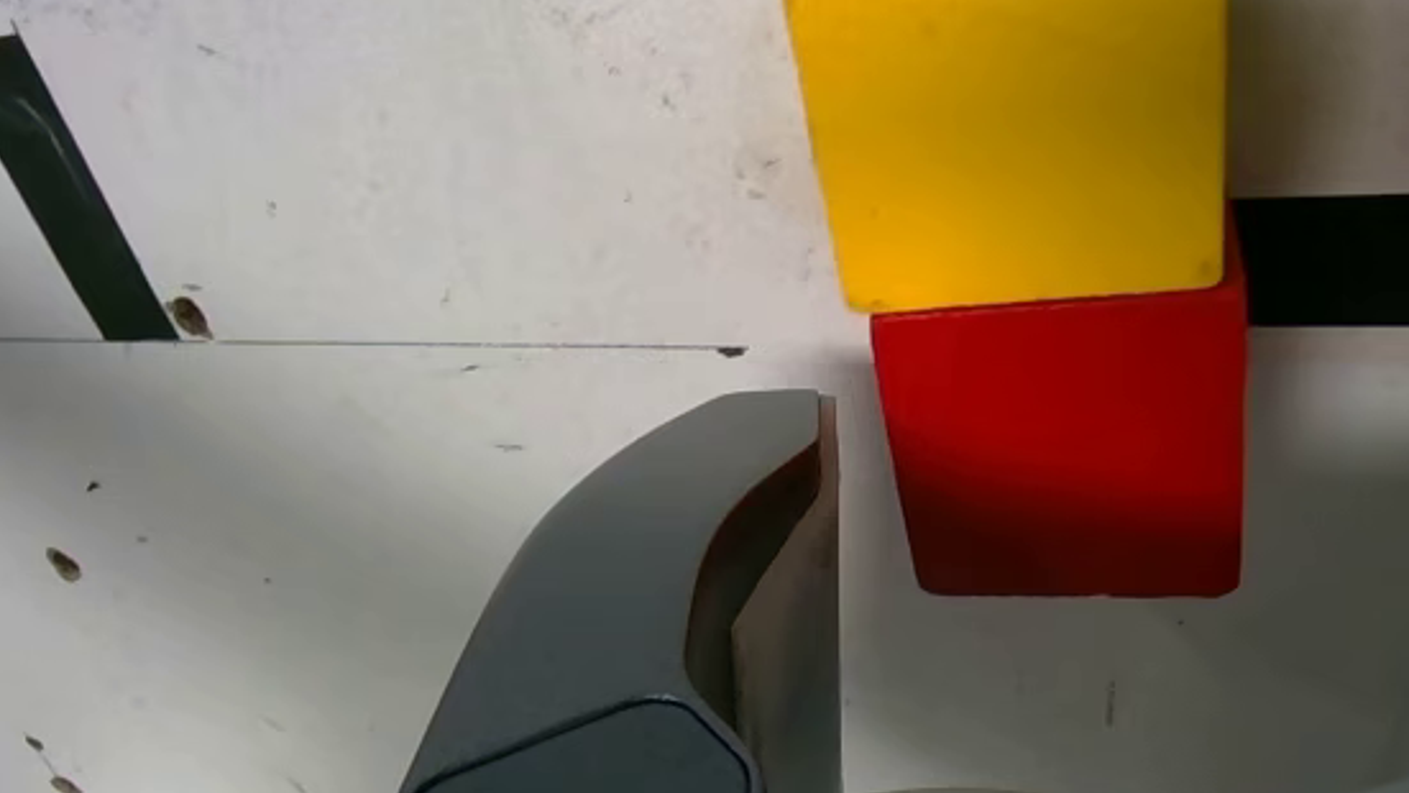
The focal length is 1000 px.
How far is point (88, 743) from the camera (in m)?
0.310
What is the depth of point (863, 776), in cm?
22.2
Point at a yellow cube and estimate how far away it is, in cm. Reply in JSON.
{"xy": [1008, 72], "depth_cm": 9.7}
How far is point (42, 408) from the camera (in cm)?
22.3
